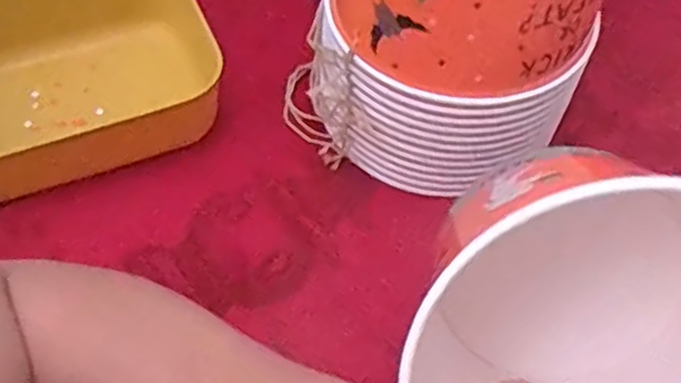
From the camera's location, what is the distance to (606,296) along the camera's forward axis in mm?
371

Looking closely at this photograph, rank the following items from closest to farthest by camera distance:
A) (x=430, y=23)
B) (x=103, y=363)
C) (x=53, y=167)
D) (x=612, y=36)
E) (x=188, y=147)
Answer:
1. (x=103, y=363)
2. (x=430, y=23)
3. (x=53, y=167)
4. (x=188, y=147)
5. (x=612, y=36)

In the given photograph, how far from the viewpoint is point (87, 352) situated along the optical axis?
280 mm

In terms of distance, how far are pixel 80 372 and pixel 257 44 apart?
0.311 metres

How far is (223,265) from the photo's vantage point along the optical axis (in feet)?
1.379

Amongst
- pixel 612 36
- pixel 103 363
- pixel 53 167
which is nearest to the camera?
pixel 103 363

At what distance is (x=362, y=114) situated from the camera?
1.390 feet

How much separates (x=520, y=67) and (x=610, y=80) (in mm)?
165

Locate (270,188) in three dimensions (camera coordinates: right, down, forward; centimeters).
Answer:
(-4.6, -0.1, 45.5)

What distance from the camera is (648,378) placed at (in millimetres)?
367

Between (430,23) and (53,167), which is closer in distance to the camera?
(430,23)

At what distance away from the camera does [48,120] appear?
481 millimetres

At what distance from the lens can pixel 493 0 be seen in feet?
1.135

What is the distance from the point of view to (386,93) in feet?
1.336

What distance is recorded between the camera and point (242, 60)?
0.512m

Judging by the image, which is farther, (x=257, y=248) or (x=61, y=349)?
(x=257, y=248)

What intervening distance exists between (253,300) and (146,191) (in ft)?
0.348

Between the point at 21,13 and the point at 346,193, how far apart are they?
0.262 meters

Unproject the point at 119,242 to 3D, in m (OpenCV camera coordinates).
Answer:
(-0.137, 0.032, 0.426)

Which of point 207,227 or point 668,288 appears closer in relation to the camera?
point 668,288

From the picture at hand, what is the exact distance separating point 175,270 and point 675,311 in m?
0.278

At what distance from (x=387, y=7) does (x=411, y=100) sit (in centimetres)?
5.9

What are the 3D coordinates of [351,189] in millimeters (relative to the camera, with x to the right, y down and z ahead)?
(6, -1, 454)
